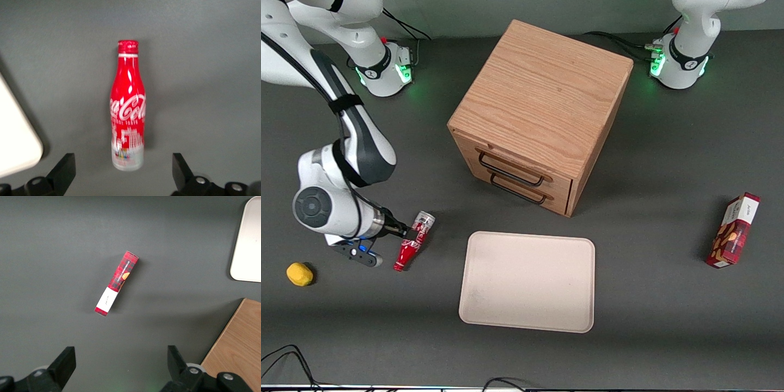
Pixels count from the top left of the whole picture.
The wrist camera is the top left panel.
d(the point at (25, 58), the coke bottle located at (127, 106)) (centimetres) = 17
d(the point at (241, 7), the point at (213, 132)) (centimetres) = 20
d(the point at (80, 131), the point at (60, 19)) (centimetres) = 17
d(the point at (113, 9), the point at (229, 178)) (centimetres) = 36
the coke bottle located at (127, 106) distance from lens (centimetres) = 21
